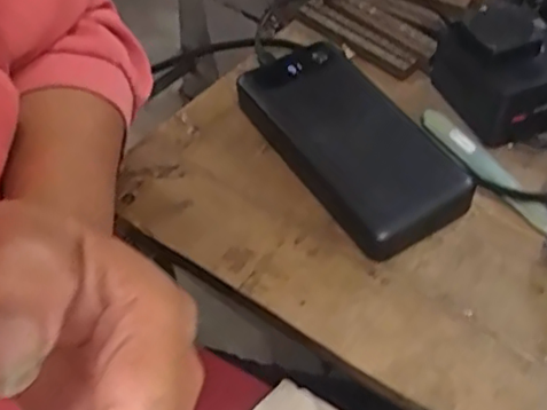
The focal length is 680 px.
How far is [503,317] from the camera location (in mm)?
346

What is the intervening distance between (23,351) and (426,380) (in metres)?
0.23

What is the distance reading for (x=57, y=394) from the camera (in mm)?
212

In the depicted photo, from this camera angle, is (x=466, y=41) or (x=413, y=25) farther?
(x=413, y=25)

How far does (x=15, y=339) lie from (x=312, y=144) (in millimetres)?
271

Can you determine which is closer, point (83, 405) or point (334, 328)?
point (83, 405)

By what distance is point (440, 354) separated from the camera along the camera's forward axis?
1.103 ft

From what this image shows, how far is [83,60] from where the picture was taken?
335mm

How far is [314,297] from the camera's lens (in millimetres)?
363

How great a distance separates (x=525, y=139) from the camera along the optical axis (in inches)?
16.68

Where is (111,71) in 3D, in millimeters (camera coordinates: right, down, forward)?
(-78, -65, 344)

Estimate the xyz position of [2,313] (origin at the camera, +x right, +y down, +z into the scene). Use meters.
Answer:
(-0.056, 0.023, 0.150)

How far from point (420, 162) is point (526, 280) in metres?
0.09

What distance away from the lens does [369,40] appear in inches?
19.07

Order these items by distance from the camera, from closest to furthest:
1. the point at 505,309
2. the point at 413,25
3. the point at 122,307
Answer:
the point at 122,307
the point at 505,309
the point at 413,25

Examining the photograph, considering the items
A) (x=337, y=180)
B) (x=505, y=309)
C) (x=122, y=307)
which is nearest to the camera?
(x=122, y=307)

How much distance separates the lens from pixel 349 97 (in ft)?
1.39

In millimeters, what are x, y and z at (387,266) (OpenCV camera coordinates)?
(63, 34, 372)

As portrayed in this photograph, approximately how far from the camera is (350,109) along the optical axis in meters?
0.42

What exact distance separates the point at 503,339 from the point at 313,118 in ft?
0.56

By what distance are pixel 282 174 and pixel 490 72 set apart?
0.14m

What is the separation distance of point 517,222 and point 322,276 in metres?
0.12

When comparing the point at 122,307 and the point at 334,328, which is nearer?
the point at 122,307
